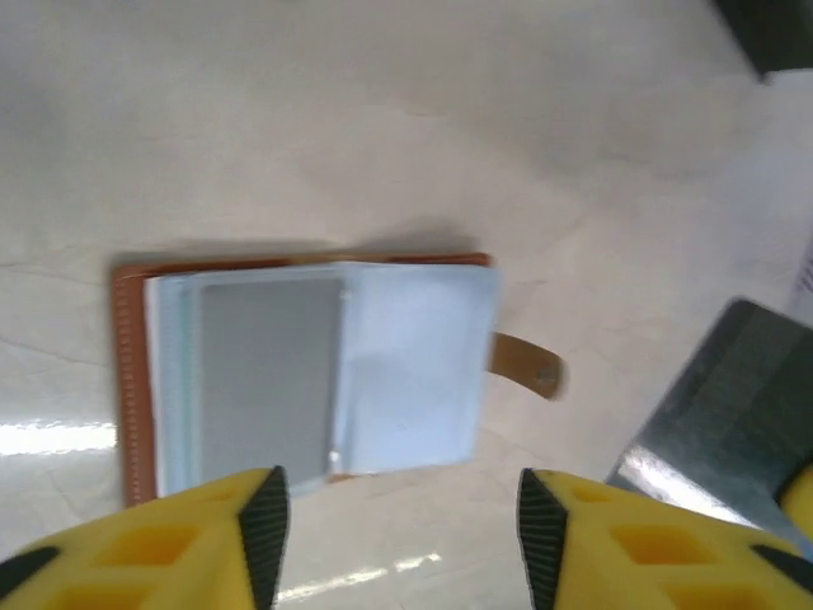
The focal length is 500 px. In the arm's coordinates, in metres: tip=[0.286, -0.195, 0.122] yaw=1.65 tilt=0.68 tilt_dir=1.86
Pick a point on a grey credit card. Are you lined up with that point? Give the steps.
Grey credit card: pixel (267, 374)
Spot straight below the gripper: (220, 340)
Offset right in the image ~ 0.015 m
Offset up in the image ~ -0.017 m
Image right, in the arm's axes = (cos(yaw), sin(yaw)) = (cos(1.65), sin(1.65)) = (-0.079, 0.997)
Image up, in the arm's axes = (-sin(yaw), cos(yaw)) = (-0.997, -0.079)
Move = offset right * image right + offset up * image up = 0.015 * (-0.079, 0.997) + (-0.017) * (-0.997, -0.079) = (0.016, 0.016) m
Goal = tip + move = (0.286, -0.195) + (0.016, 0.016) = (0.302, -0.179) m
Distance to move = sqrt(0.016**2 + 0.016**2) = 0.023 m
Lined up (within 0.02 m)? 0.023 >= 0.02, so no
